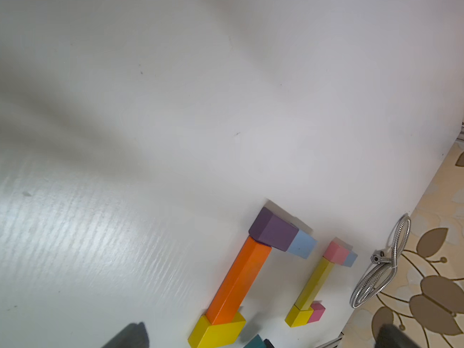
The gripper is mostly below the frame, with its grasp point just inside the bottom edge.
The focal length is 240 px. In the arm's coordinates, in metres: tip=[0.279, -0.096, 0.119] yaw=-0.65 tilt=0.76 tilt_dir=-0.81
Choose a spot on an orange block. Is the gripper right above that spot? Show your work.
Orange block: pixel (252, 256)
Going straight down, the gripper lands at: (153, 215)
Offset right in the picture ≈ 0.073 m
Offset up in the picture ≈ -0.076 m
Picture right, in the arm's axes = (cos(yaw), sin(yaw)) = (cos(-0.65), sin(-0.65)) = (0.796, -0.605)
Picture up, in the arm's axes = (-sin(yaw), cos(yaw)) = (0.605, 0.796)
Move = offset right × picture right + offset up × picture up = 0.073 × (0.796, -0.605) + (-0.076) × (0.605, 0.796) = (0.012, -0.105) m
Target = tip + move = (0.279, -0.096) + (0.012, -0.105) = (0.291, -0.201) m
Length of the move = √(0.012² + (-0.105)²) = 0.106 m
Lined up (within 0.02 m)? 0.106 ≥ 0.02, so no
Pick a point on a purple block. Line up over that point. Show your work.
Purple block: pixel (271, 231)
Going straight down, the gripper lands at: (153, 215)
Offset right in the picture ≈ 0.095 m
Offset up in the picture ≈ -0.057 m
Picture right, in the arm's axes = (cos(yaw), sin(yaw)) = (cos(-0.65), sin(-0.65)) = (0.796, -0.605)
Picture up, in the arm's axes = (-sin(yaw), cos(yaw)) = (0.605, 0.796)
Move = offset right × picture right + offset up × picture up = 0.095 × (0.796, -0.605) + (-0.057) × (0.605, 0.796) = (0.041, -0.103) m
Target = tip + move = (0.279, -0.096) + (0.041, -0.103) = (0.320, -0.199) m
Length of the move = √(0.041² + (-0.103)²) = 0.111 m
Lined up before moving (within 0.02 m)? 0.111 ≥ 0.02, so no
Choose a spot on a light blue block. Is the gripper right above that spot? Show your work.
Light blue block: pixel (304, 243)
Going straight down, the gripper lands at: (153, 215)
Offset right in the picture ≈ 0.151 m
Offset up in the picture ≈ -0.105 m
Picture right, in the arm's axes = (cos(yaw), sin(yaw)) = (cos(-0.65), sin(-0.65)) = (0.796, -0.605)
Picture up, in the arm's axes = (-sin(yaw), cos(yaw)) = (0.605, 0.796)
Move = offset right × picture right + offset up × picture up = 0.151 × (0.796, -0.605) + (-0.105) × (0.605, 0.796) = (0.057, -0.175) m
Target = tip + move = (0.279, -0.096) + (0.057, -0.175) = (0.336, -0.271) m
Length of the move = √(0.057² + (-0.175)²) = 0.184 m
Lined up (within 0.02 m)? 0.184 ≥ 0.02, so no
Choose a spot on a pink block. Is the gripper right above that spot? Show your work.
Pink block: pixel (318, 309)
Going straight down, the gripper lands at: (153, 215)
Offset right in the picture ≈ 0.225 m
Offset up in the picture ≈ -0.310 m
Picture right, in the arm's axes = (cos(yaw), sin(yaw)) = (cos(-0.65), sin(-0.65)) = (0.796, -0.605)
Picture up, in the arm's axes = (-sin(yaw), cos(yaw)) = (0.605, 0.796)
Move = offset right × picture right + offset up × picture up = 0.225 × (0.796, -0.605) + (-0.310) × (0.605, 0.796) = (-0.008, -0.383) m
Target = tip + move = (0.279, -0.096) + (-0.008, -0.383) = (0.271, -0.479) m
Length of the move = √((-0.008)² + (-0.383)²) = 0.383 m
Lined up (within 0.02 m)? 0.383 ≥ 0.02, so no
